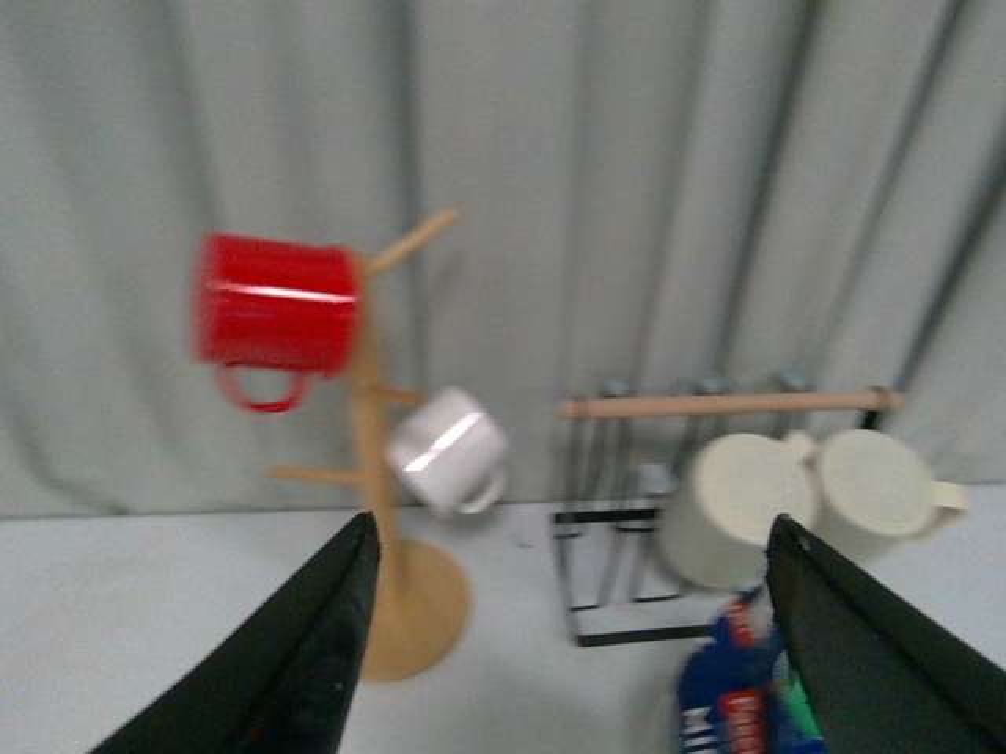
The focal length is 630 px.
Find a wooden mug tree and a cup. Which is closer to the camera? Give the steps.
Wooden mug tree: pixel (425, 597), depth ≈ 48.6 cm
Cup: pixel (445, 451), depth ≈ 41.1 cm
Comparison: 41.1 < 48.6
Closer to the camera: cup
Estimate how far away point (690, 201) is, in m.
0.406
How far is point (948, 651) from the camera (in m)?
0.070
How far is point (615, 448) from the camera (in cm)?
51.5
